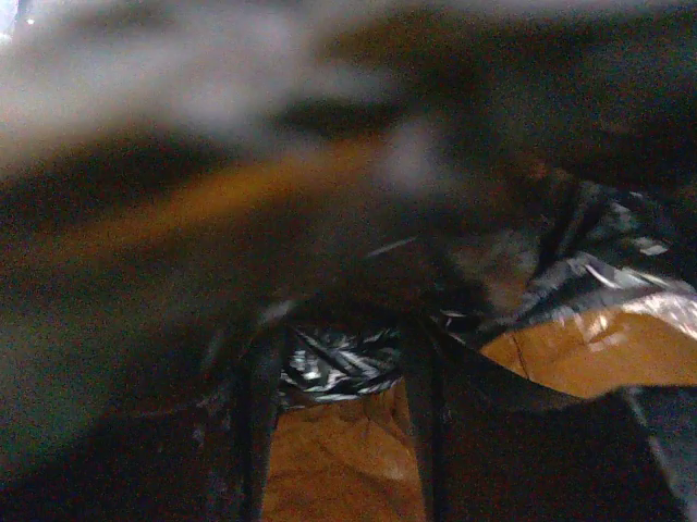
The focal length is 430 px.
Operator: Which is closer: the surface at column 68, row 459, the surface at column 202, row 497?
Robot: surface at column 68, row 459
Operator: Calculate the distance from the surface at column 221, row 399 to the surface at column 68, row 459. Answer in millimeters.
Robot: 36
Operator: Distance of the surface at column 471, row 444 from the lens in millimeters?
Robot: 65
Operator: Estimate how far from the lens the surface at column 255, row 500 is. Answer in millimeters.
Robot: 97
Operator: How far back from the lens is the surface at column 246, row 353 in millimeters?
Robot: 99
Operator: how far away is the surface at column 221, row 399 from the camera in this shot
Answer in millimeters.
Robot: 73
